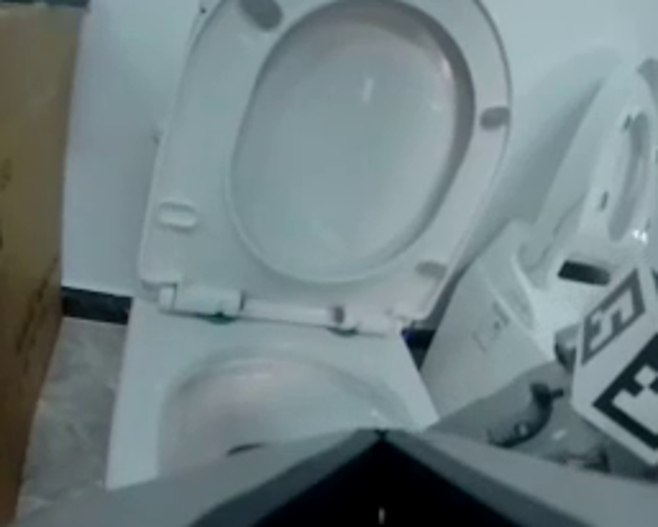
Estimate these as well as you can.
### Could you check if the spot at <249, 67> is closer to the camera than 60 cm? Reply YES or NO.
YES.

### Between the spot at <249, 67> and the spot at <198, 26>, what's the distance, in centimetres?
~5.5 cm

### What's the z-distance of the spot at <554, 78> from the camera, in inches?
27.8 in.

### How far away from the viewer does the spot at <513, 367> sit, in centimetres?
Around 73.3 cm.

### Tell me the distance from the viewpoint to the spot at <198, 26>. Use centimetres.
About 28.4 cm from the camera.

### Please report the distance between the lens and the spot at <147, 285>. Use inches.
The spot at <147, 285> sits about 15.7 in away.

